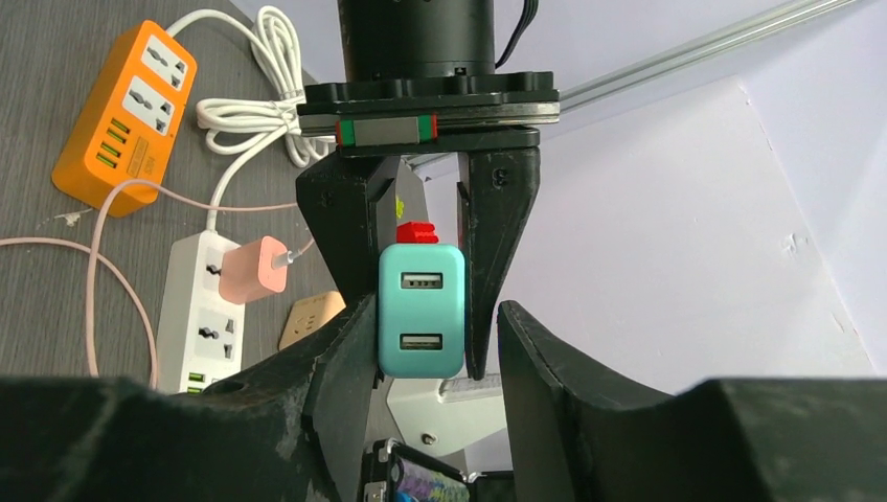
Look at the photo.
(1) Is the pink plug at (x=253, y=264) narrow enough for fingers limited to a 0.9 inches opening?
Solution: no
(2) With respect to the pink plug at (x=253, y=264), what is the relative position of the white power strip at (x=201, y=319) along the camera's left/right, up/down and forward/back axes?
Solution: left 1.3 inches, then down 1.5 inches, then back 0.5 inches
